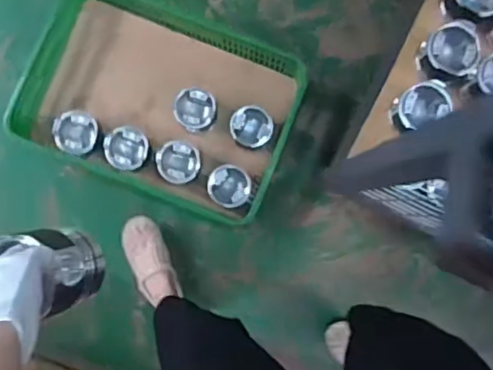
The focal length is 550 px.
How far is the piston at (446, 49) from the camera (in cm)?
102.7
